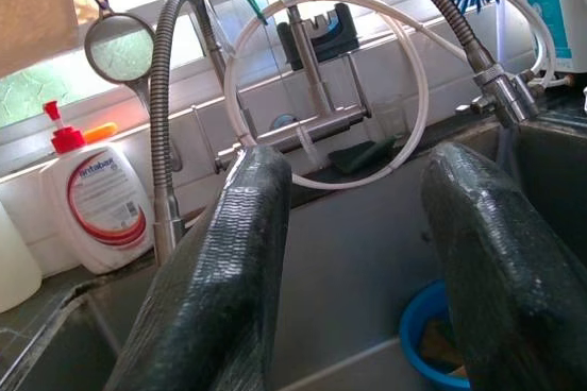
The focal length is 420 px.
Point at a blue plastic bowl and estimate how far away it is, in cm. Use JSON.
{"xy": [428, 305], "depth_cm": 51.2}
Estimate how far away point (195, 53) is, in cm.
56.8
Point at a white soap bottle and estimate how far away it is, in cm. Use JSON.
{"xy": [93, 186], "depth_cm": 44.8}
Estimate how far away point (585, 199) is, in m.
0.419
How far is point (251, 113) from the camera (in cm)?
51.5
